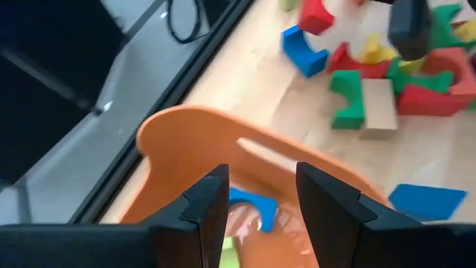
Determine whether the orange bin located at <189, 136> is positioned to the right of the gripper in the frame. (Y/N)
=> N
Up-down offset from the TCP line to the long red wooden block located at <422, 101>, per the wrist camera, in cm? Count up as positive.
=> 0.4
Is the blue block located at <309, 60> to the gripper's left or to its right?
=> right
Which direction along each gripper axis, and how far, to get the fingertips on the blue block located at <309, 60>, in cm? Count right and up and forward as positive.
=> [7.4, 4.2, 20.9]
